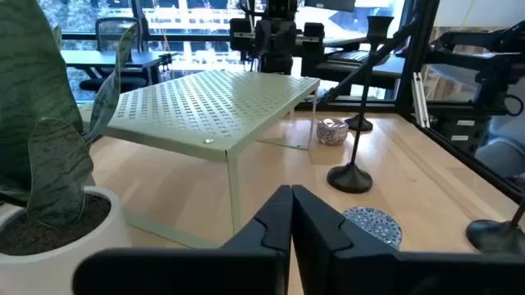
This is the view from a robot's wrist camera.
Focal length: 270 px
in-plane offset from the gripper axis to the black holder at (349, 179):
11.7 cm right and 12.6 cm down.
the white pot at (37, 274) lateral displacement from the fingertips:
17.3 cm left.
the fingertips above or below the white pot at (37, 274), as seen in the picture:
Above.
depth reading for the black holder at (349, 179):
40.6 cm.
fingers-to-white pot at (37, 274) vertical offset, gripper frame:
9.3 cm down.
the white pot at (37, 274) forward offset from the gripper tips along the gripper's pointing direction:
5.0 cm.
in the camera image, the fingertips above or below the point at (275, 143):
Below.
